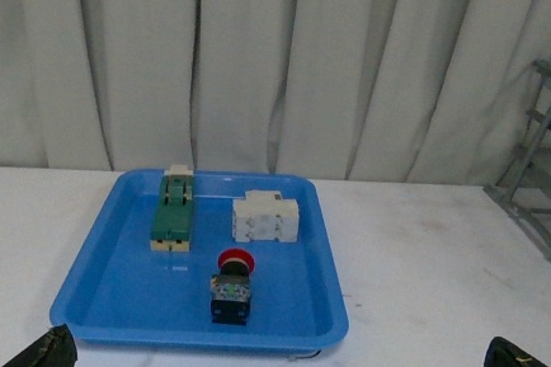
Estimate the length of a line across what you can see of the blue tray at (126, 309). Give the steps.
Actual size ≈ 26.2 cm
Edge pixels: (79, 253), (335, 268)
Apparent size = √((335 − 79)² + (268 − 253)²) = 256 px
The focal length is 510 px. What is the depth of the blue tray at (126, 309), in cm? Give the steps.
Distance = focal length × actual size / apparent size = 510 × 26.2 / 256 = 52.2 cm
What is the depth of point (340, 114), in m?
0.680
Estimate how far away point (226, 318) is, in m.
0.476
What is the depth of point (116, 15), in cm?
61.9
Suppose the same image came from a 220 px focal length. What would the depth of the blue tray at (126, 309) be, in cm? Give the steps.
Distance = focal length × actual size / apparent size = 220 × 26.2 / 256 = 22.5 cm
